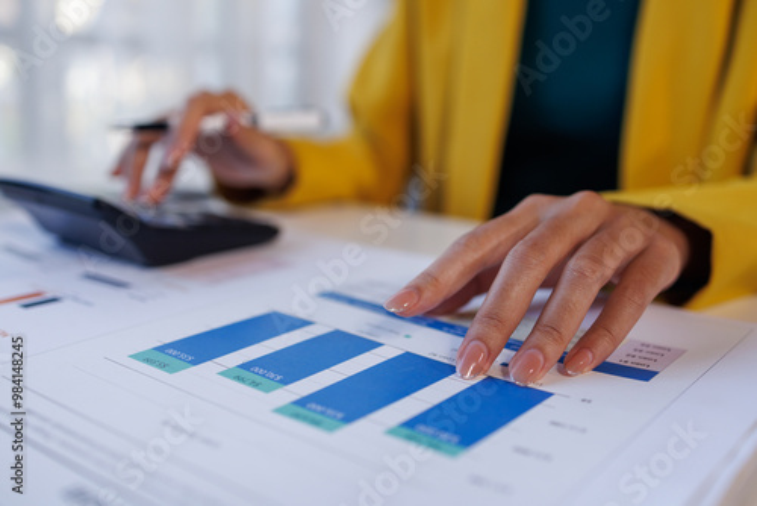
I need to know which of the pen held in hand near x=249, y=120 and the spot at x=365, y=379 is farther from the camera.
Comparing the spot at x=365, y=379 and the pen held in hand near x=249, y=120, the more distant object is the pen held in hand near x=249, y=120.
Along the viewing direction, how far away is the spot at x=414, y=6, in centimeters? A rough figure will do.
Measured from the camera, the spot at x=414, y=6 is 83 centimeters away.
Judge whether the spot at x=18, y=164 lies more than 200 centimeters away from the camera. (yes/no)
no
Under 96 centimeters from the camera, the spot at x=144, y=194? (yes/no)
yes
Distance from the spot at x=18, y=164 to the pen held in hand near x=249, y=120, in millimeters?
A straight line from the pen held in hand near x=249, y=120 to the spot at x=18, y=164 would be 294 millimeters long.
